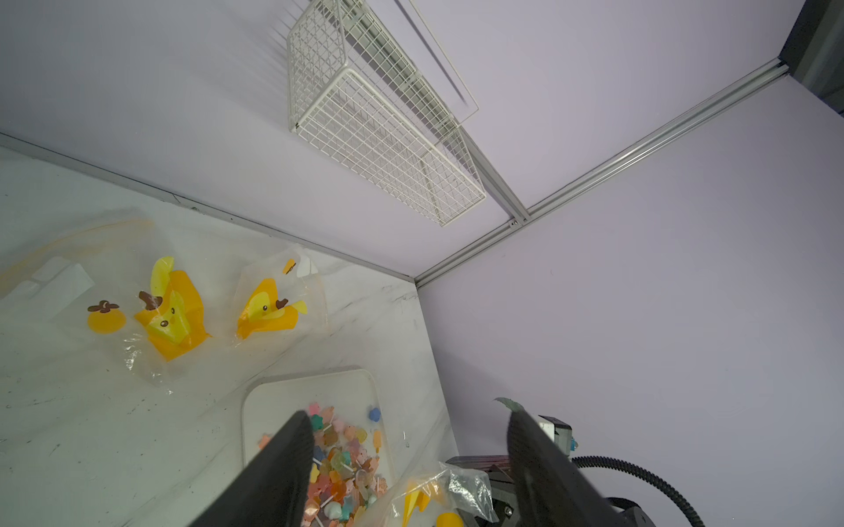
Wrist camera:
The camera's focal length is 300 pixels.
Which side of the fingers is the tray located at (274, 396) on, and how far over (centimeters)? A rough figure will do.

22 centimeters to the left

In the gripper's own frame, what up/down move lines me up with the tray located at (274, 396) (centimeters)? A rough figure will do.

29 centimeters down

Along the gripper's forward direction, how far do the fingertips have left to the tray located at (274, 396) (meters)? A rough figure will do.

0.26 meters

